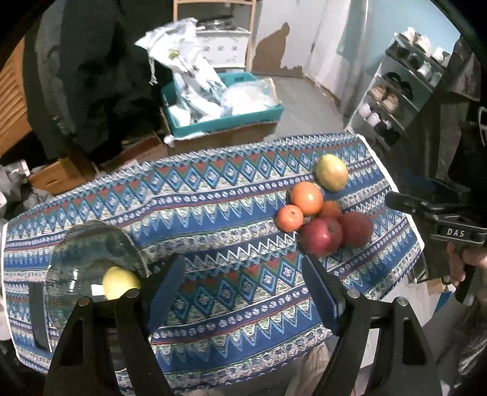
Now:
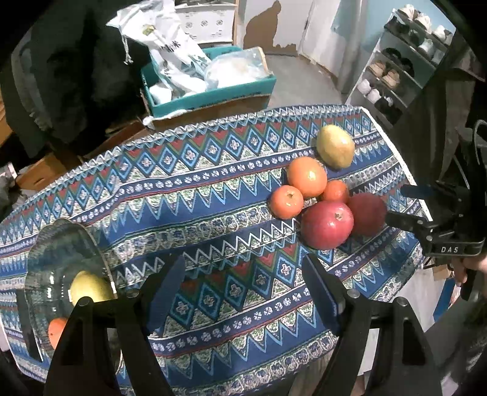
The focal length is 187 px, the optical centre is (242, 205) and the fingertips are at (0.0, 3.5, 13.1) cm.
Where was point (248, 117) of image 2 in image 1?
[260, 146]
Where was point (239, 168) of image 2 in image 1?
[252, 189]
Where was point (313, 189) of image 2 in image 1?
[311, 208]
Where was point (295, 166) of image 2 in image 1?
[297, 189]
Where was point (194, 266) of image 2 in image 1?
[215, 266]
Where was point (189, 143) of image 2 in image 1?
[211, 165]
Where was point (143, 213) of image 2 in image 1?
[173, 222]
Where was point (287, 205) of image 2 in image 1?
[290, 221]
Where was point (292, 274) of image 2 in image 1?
[292, 276]
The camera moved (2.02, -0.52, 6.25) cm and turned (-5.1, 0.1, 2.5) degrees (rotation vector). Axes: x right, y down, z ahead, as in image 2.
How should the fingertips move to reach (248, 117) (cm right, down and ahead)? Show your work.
Match in image 1: (260, 146)
Lens distortion: small
Corrected for the turn = (260, 146) rotated by (5.1, -0.1, -2.5) degrees = (257, 126)
Parallax in x = 257 - 248 = 9 px, too small to triangulate
Estimated depth ≈ 30.0 cm
Right of the camera ≈ 1.0 cm
Down from the camera ≈ -15.2 cm
From the fingertips = (right, down, depth) - fingertips = (1.0, -15.2, 30.0) - (0.0, 3.5, 13.1) = (1.0, -18.7, 16.9) cm
If I closed now, would that point be between the fingertips? no
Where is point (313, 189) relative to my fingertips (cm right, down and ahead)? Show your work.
Match in image 1: (311, 208)
Lens distortion: small
Corrected for the turn = (311, 208) rotated by (5.1, -0.1, -2.5) degrees = (311, 188)
Parallax in x = 311 - 313 = -2 px, too small to triangulate
Estimated depth ≈ 24.6 cm
Right of the camera ≈ 9.8 cm
Down from the camera ≈ -2.2 cm
From the fingertips = (right, down, depth) - fingertips = (9.8, -2.2, 24.6) - (0.0, 3.5, 13.1) = (9.8, -5.7, 11.5) cm
If I closed now, would that point be between the fingertips? no
